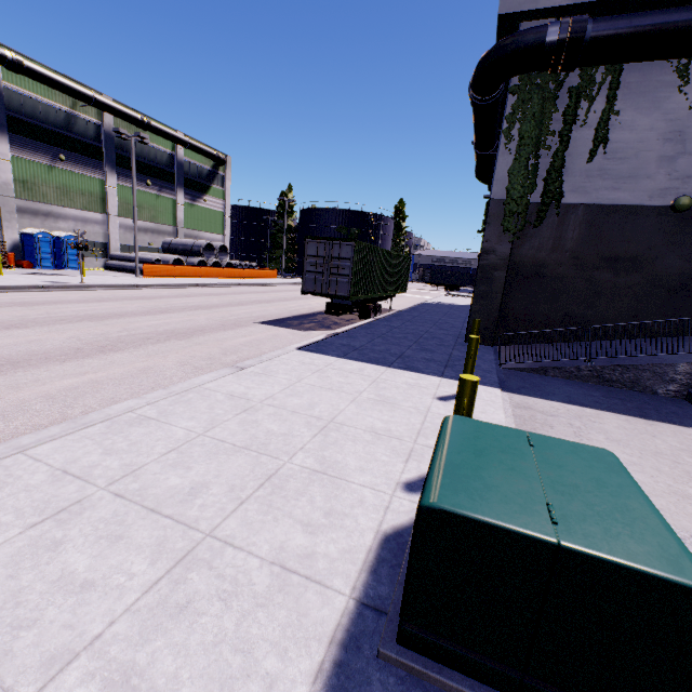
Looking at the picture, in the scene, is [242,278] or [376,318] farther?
[242,278]

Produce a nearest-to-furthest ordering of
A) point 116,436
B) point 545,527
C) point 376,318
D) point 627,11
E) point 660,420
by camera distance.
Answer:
point 545,527 < point 116,436 < point 660,420 < point 627,11 < point 376,318

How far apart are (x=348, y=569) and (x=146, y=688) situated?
4.45 ft

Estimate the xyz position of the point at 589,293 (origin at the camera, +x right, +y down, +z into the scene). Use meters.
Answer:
(8.04, -1.73, 11.41)

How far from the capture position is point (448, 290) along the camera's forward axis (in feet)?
232

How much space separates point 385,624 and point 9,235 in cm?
3618

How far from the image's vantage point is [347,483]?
12.1 feet

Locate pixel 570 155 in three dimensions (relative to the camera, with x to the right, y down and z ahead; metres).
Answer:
(7.11, -6.05, 10.97)

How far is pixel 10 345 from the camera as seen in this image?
8.06 meters

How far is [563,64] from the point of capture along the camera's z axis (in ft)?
31.4

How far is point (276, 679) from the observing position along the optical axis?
74.9 inches

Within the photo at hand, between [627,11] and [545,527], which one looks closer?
[545,527]

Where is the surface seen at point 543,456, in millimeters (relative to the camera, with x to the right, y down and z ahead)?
(1398, 785, 2451)

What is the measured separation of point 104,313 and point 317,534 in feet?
44.6

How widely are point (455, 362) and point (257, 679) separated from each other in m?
8.43

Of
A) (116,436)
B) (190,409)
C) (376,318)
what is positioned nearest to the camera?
(116,436)

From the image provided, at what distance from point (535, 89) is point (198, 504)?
13785 mm

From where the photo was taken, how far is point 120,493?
321 cm

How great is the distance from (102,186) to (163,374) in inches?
1345

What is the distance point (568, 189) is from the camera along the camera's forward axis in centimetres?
1115

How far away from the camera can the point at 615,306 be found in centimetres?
1123

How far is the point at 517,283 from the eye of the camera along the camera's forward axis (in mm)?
12133

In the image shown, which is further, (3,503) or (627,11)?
(627,11)
